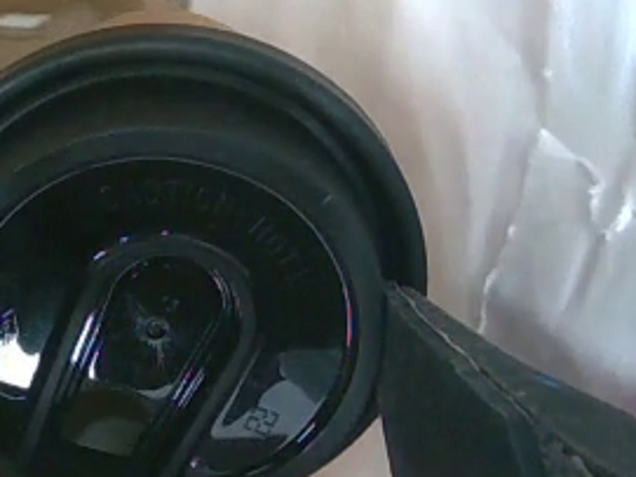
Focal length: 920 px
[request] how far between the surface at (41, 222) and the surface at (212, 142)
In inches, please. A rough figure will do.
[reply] 1
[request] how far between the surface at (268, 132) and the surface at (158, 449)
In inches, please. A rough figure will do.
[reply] 2
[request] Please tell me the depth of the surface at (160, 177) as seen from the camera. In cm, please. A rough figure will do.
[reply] 13
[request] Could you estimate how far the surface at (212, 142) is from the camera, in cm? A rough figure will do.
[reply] 13
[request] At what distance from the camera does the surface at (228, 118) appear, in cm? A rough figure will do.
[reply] 13
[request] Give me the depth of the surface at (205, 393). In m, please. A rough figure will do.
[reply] 0.14
